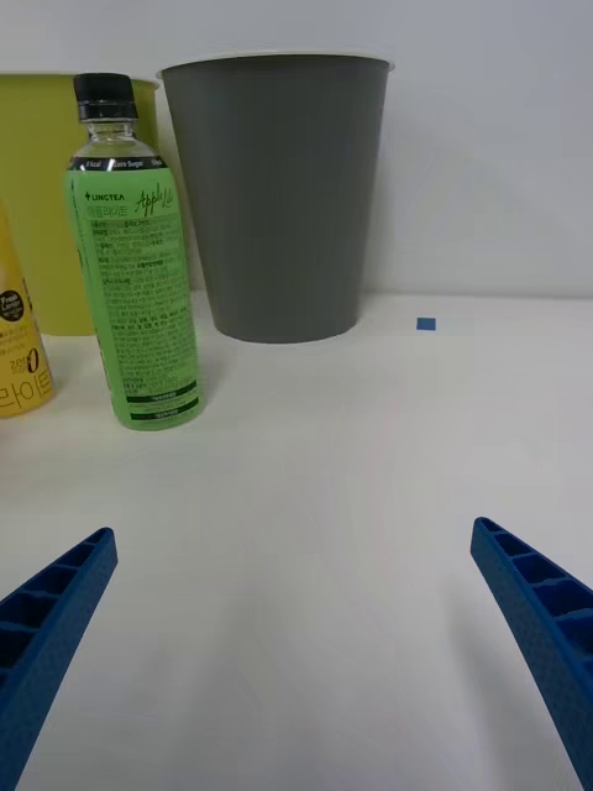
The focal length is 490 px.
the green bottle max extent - 0.206 m
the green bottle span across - 0.062 m
